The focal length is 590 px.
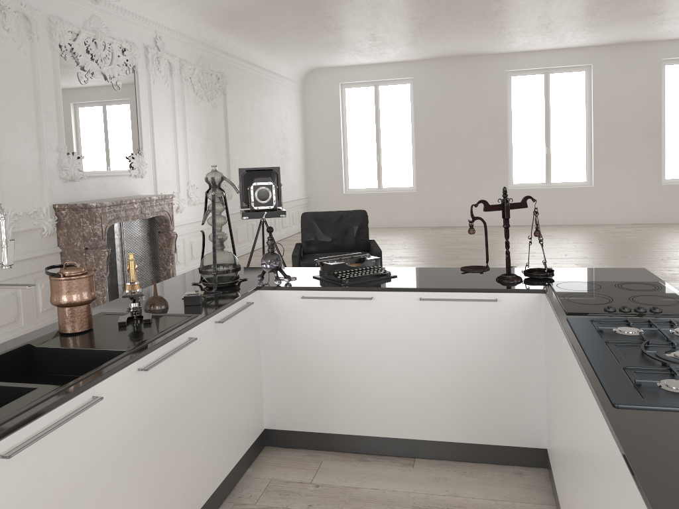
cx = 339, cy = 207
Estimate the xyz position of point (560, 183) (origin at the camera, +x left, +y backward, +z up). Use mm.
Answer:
(-4911, -13017, 527)

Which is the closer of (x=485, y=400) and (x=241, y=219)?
(x=485, y=400)

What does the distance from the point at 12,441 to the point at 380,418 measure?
192cm

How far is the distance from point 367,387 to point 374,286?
527mm

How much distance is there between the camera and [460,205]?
44.1 ft

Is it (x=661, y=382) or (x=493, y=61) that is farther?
(x=493, y=61)

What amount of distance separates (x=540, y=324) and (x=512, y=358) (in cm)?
22

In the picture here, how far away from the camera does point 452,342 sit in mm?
2907

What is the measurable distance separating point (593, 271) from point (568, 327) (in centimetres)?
115

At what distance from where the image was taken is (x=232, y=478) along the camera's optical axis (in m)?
2.78

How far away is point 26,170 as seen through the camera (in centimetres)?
545

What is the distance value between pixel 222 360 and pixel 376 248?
12.5ft

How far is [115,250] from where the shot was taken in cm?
691

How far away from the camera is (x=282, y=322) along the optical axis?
3111mm

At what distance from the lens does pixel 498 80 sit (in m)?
13.0

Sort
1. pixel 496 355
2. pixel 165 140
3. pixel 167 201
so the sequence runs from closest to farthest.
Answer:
pixel 496 355, pixel 167 201, pixel 165 140

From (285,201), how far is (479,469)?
9874mm

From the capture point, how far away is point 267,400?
3.17 meters

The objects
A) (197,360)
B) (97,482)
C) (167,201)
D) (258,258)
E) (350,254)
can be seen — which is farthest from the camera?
(258,258)

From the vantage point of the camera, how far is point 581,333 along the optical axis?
2.05 meters

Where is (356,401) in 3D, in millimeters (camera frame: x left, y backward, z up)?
(-88, -3049, -1008)

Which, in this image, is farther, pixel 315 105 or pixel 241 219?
pixel 315 105

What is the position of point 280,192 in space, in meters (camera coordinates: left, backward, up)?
(0.73, -7.23, 0.19)
